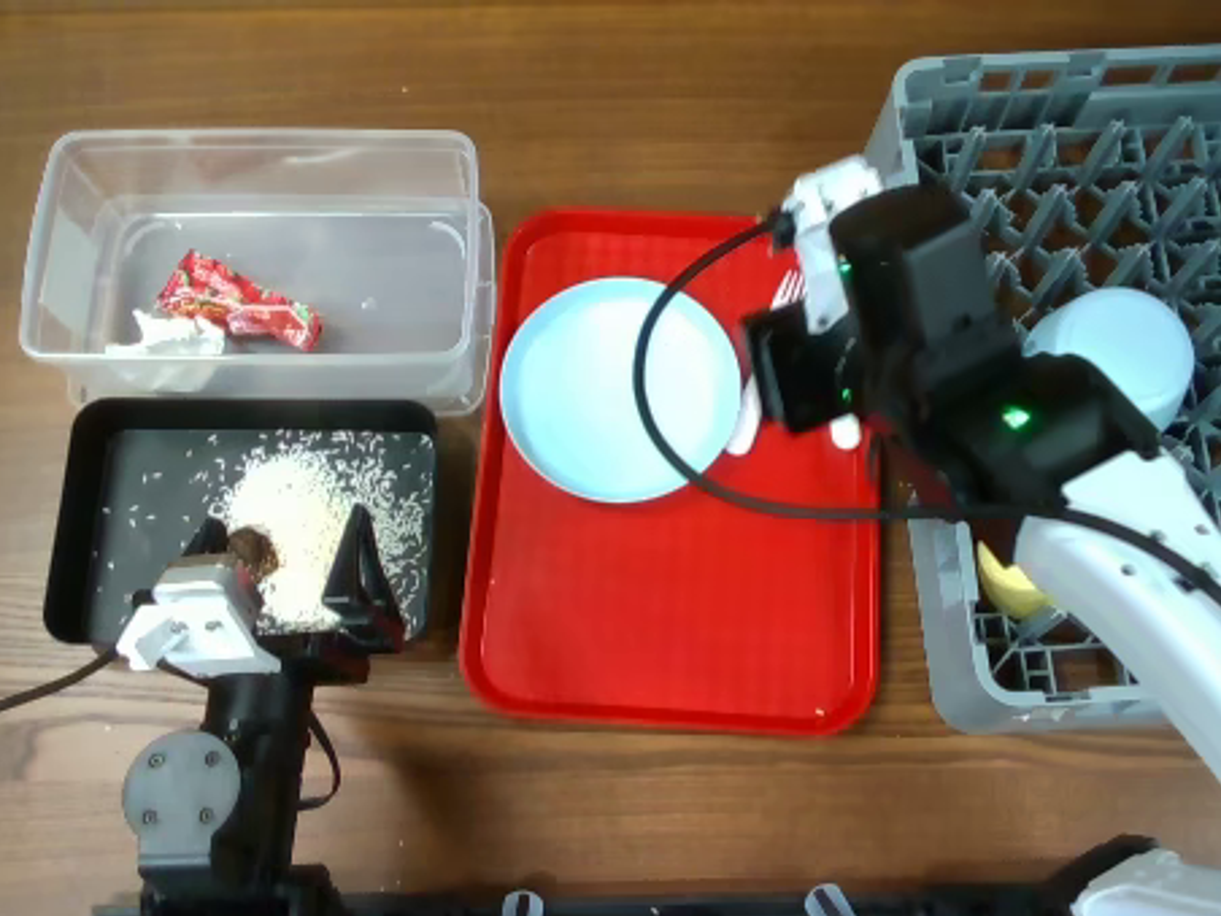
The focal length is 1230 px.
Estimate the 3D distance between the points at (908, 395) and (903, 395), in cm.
0.4
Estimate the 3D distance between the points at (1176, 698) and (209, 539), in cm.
55.0
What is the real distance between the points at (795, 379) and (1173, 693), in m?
0.268
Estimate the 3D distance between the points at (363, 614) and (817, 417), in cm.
27.7
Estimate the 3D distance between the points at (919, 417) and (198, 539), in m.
0.441
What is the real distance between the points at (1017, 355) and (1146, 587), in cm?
13.4
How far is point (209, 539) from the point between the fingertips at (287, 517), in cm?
5.0
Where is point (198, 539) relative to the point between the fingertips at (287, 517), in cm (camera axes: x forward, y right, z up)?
-0.9, -5.1, -1.3
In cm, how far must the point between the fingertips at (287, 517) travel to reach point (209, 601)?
7.2
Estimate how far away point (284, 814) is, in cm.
66.8
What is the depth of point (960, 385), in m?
0.552
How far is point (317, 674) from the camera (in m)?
0.713
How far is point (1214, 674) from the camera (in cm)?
44.6
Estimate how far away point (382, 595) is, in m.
0.735
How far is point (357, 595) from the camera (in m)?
0.683
